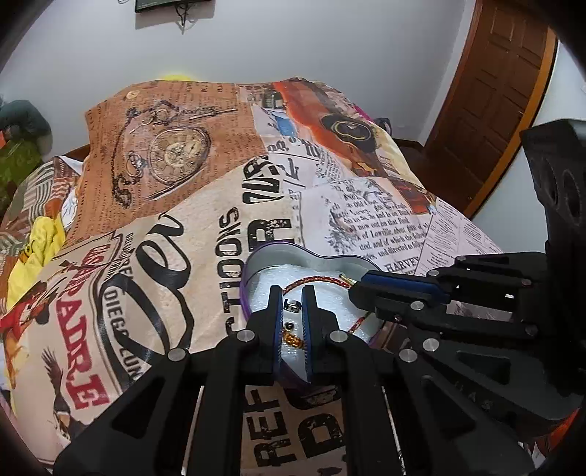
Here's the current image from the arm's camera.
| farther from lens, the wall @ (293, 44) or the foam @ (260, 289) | The wall. |
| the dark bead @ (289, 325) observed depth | 0.130 m. |
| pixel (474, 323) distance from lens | 0.067 m. |
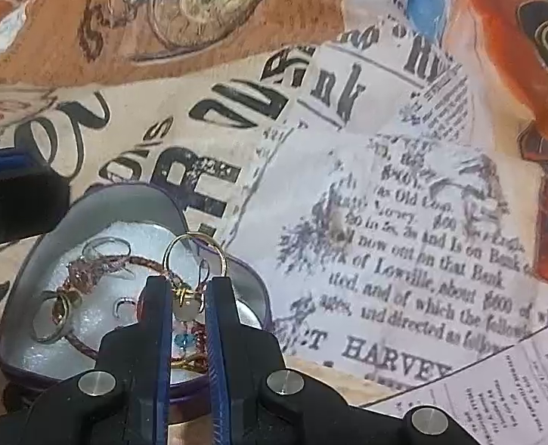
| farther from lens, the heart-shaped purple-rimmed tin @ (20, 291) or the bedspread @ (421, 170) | The bedspread. |
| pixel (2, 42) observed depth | 0.514 m. |
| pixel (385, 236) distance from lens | 0.215 m. |
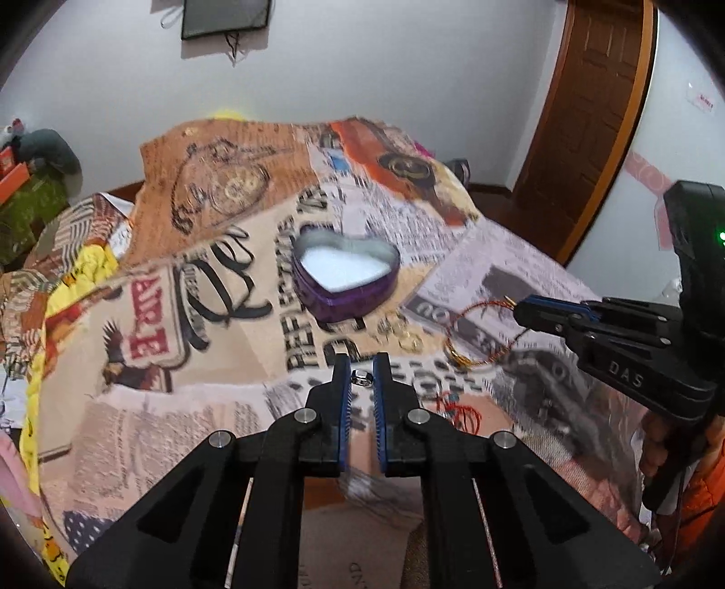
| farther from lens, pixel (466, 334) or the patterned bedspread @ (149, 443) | Pixel (466, 334). |
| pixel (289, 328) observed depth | 0.214 m. |
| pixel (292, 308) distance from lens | 0.231 m. |
